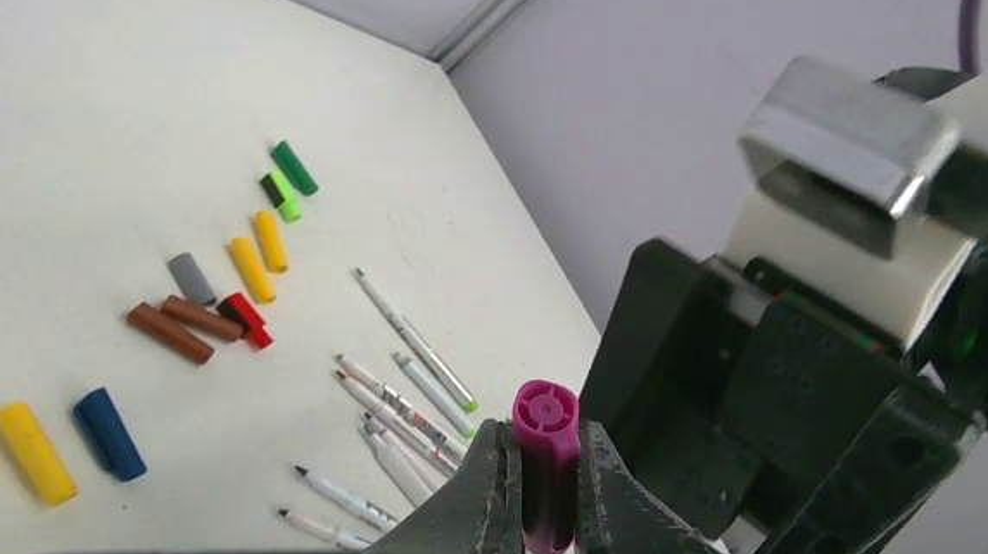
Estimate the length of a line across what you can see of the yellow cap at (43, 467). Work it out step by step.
Actual size: about 4.2 cm
Opposite edges: (7, 407), (63, 501)
Size in pixels = sqrt((63 - 7)^2 + (501 - 407)^2) = 109 px
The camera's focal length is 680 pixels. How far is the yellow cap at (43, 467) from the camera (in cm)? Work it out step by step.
Depth = focal length * actual size / size in pixels = 680 * 4.2 / 109 = 26.2 cm
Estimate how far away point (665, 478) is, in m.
0.225
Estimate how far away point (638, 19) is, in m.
0.779
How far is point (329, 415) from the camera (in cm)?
40.2
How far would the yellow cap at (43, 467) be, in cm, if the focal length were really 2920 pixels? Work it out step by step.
Depth = focal length * actual size / size in pixels = 2920 * 4.2 / 109 = 112.5 cm
